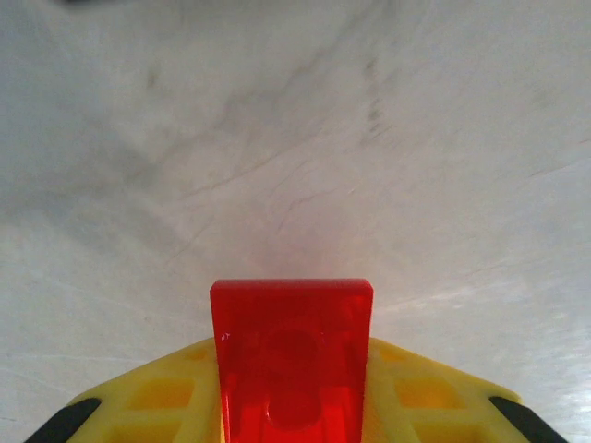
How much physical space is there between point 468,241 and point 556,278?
1.32 inches

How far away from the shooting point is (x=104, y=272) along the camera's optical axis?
0.354 feet

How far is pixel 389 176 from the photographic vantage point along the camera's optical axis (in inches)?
4.04

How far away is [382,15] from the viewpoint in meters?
0.090

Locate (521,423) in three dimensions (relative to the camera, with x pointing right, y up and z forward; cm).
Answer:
(3.6, -3.1, 5.6)

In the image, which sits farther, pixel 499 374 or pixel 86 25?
pixel 499 374

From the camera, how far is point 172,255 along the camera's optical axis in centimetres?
10.7

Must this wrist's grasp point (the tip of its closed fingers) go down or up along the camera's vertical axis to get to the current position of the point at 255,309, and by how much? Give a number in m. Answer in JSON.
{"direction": "up", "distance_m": 0.017}

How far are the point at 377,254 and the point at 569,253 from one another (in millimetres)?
61

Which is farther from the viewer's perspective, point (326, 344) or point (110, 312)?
point (110, 312)

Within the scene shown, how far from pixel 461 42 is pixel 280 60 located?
0.047 m

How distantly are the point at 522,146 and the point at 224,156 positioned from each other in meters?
0.084

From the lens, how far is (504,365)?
0.124 meters

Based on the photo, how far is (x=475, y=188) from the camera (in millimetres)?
105

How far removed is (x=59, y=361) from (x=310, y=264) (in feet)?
0.288

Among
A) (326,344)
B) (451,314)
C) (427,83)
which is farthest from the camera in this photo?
(451,314)

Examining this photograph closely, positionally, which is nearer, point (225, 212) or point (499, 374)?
point (225, 212)

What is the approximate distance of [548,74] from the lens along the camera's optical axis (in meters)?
0.096

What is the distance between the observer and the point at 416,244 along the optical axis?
0.358 feet

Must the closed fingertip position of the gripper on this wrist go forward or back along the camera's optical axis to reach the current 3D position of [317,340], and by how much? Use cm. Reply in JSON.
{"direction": "back", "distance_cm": 1.8}

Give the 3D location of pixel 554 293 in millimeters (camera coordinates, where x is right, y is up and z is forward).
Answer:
(86, -23, 116)

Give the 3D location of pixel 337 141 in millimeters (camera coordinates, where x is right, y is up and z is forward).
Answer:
(13, 22, 99)

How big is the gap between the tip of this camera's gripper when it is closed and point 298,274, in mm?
26

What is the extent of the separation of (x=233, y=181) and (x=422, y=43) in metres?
0.061

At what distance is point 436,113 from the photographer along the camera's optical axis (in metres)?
0.098

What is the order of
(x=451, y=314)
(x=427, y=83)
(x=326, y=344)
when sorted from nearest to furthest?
(x=326, y=344), (x=427, y=83), (x=451, y=314)

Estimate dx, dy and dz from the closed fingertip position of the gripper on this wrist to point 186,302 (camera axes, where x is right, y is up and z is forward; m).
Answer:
(-0.033, 0.011, 0.019)
